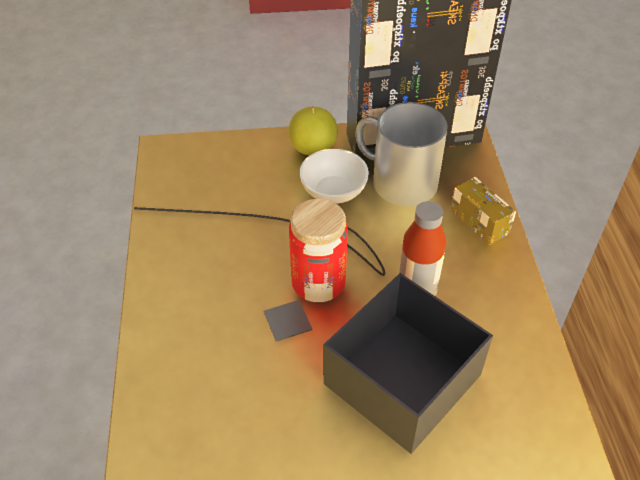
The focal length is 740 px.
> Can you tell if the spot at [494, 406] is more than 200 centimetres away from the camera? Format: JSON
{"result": false}
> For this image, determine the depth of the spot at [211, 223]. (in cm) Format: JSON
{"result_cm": 100.7}
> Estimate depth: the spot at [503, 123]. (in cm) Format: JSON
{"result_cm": 254.7}
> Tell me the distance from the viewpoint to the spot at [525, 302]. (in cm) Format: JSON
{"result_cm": 91.9}
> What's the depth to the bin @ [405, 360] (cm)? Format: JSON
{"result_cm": 86.2}
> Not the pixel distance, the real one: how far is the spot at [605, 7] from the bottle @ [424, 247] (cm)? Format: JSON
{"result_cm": 260.5}
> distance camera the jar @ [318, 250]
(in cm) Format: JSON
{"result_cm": 84.0}
